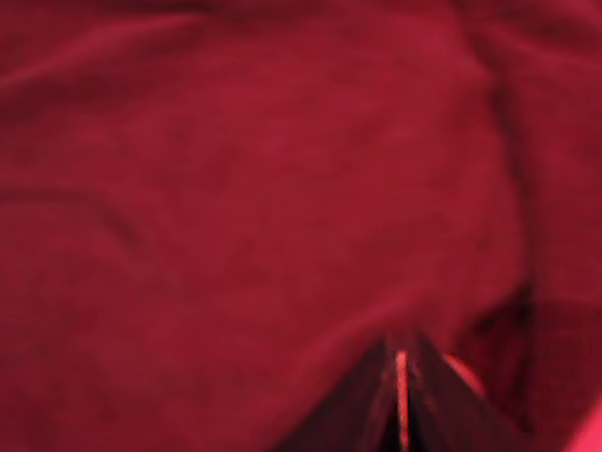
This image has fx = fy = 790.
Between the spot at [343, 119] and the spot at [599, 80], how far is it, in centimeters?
11.8 centimetres
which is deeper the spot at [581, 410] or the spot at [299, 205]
the spot at [299, 205]
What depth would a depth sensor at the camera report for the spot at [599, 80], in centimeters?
34.4 centimetres
